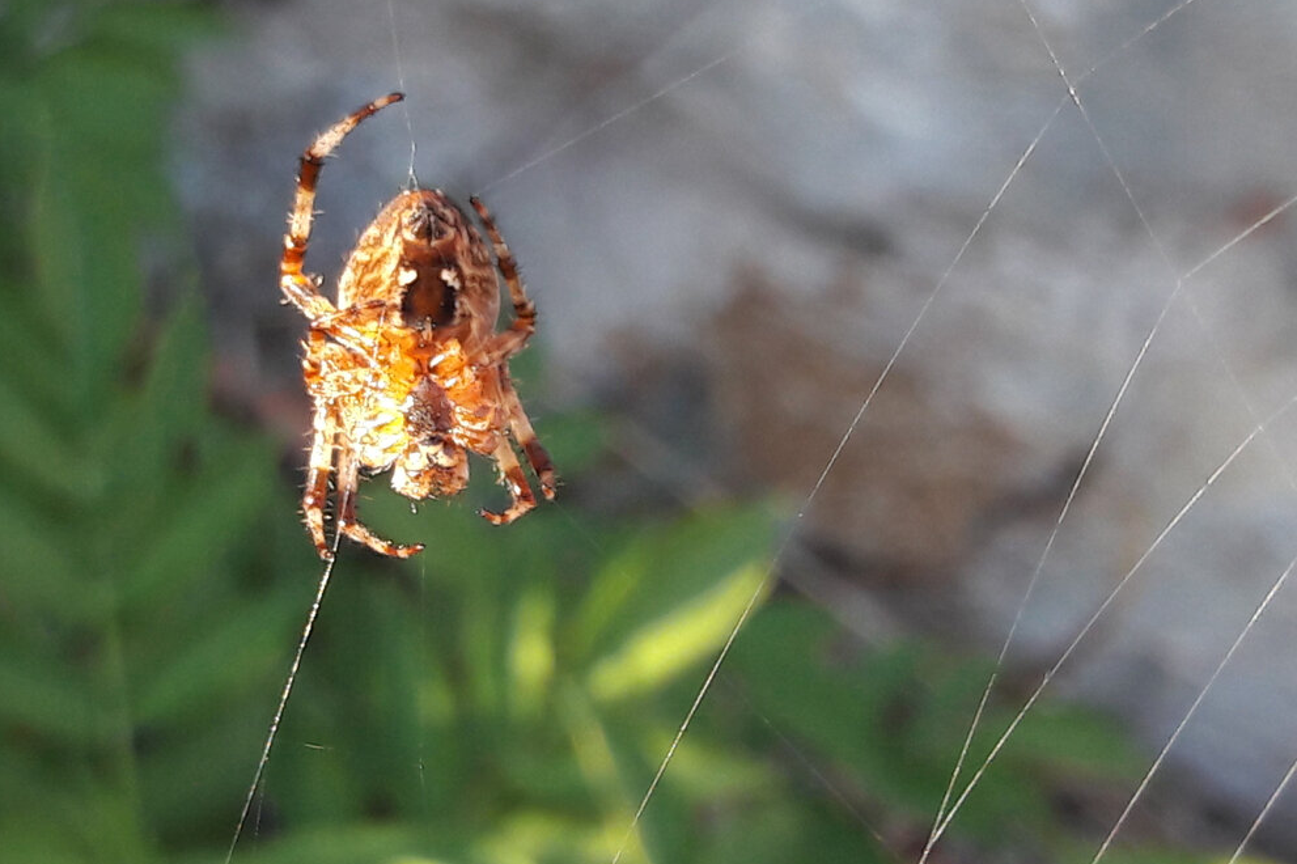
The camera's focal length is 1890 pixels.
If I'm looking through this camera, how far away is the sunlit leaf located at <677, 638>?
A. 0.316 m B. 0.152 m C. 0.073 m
B
